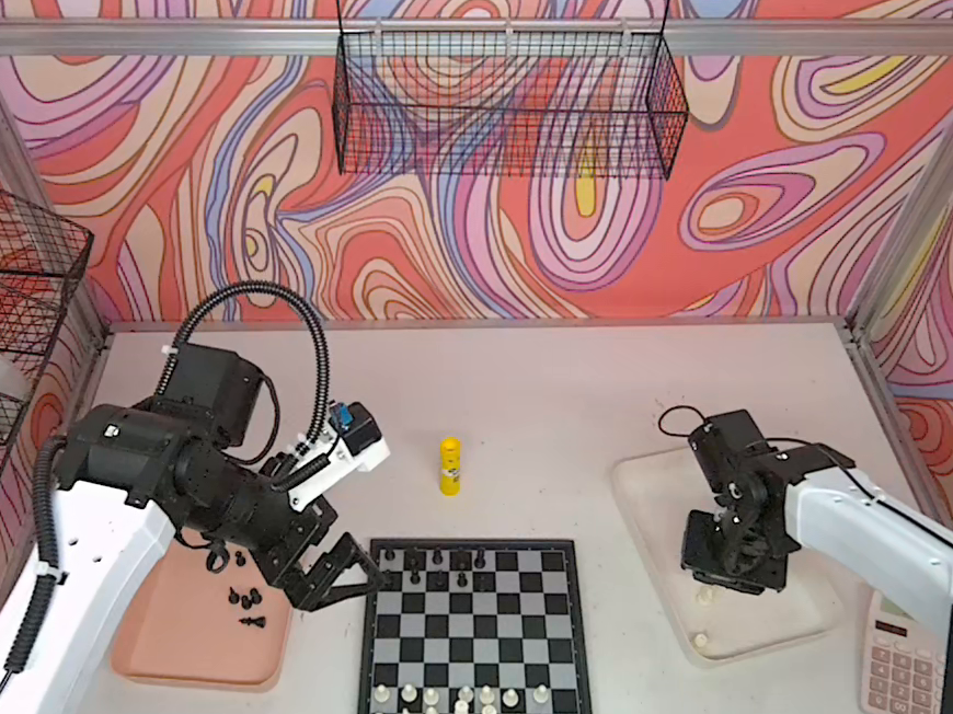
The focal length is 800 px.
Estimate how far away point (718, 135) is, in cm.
105.3
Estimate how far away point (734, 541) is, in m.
0.761
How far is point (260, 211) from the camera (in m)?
1.124
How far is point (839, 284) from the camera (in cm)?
124.9
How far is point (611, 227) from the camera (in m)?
1.157
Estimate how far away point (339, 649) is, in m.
0.915
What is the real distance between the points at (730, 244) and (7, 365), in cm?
95.2
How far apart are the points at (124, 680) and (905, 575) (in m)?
0.759
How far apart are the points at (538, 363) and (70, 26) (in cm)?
75.4
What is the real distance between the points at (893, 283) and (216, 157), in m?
0.998
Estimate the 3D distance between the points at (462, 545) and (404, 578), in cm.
7.9
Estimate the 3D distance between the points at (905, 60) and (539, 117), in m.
0.445
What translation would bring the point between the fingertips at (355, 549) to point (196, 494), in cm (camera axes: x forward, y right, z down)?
-19.3, -8.1, -7.1
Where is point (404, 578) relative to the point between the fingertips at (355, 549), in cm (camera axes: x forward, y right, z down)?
22.9, 3.2, 7.7
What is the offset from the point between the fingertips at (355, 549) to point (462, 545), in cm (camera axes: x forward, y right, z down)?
24.8, 10.1, 4.2
